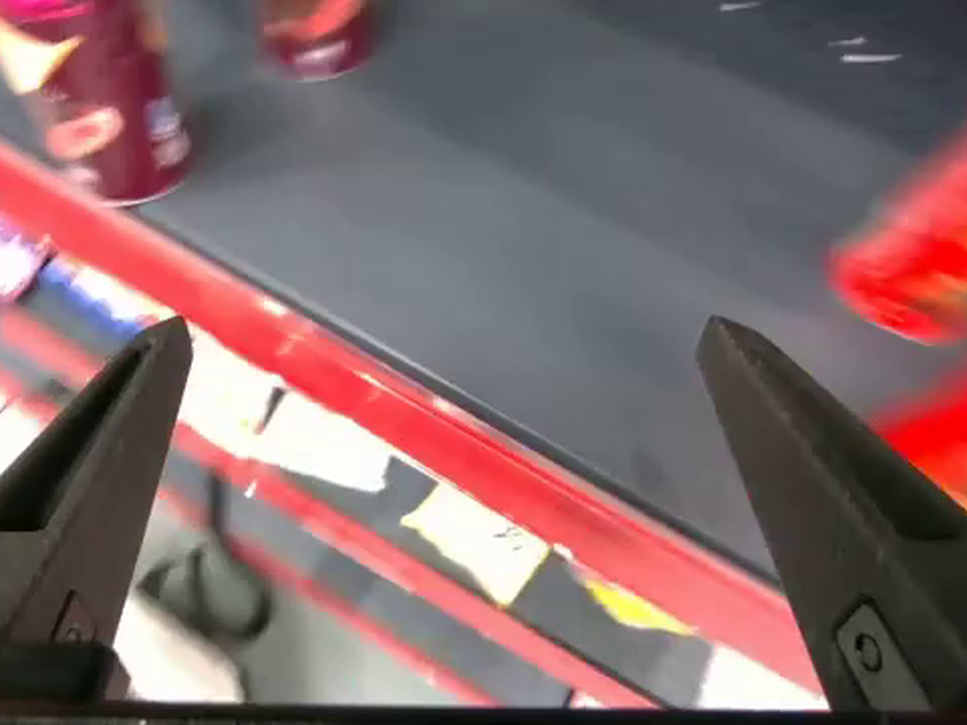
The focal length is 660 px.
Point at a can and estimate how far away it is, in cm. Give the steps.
Location: (319, 31)
Endpoints: (262, 40), (371, 40)
Apparent size = 371 - 262 = 109 px
Physical size ≈ 6.4 cm
Depth = focal length * physical size / apparent size = 660 * 6.4 / 109 = 38.8 cm
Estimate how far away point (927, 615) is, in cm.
6.8
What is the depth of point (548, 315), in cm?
32.7
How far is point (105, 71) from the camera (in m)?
0.26
